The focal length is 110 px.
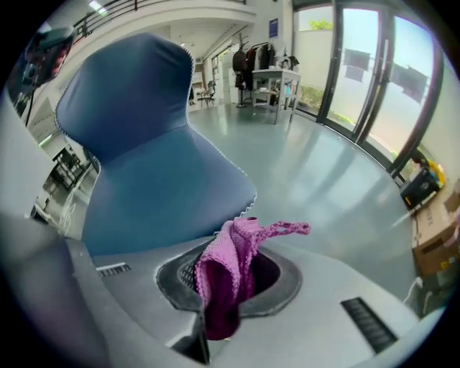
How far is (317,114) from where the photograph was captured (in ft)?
5.421

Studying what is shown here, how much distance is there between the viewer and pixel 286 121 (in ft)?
5.428

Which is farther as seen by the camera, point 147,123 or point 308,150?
point 308,150

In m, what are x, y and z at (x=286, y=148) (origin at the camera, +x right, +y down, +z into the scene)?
(0.611, -0.367, 1.110)

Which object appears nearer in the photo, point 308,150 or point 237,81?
point 308,150

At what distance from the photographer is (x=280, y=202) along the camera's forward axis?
700 mm

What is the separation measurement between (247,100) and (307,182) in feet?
9.746

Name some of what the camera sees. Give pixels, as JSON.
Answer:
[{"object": "pink cloth", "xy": [242, 240]}]

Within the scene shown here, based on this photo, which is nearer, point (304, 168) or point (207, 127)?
point (304, 168)

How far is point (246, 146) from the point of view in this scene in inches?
46.19

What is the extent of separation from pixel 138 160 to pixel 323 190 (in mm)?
1128

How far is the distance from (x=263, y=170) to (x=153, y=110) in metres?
0.845

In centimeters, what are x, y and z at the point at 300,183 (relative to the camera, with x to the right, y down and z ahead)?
(56.2, 1.4, 79.7)

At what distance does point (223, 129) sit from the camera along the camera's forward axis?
60.59 inches

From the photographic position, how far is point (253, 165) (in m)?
0.968

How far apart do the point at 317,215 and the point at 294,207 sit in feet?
0.576

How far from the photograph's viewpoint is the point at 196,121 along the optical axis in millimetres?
1999

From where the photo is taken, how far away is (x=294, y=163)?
94.0 cm
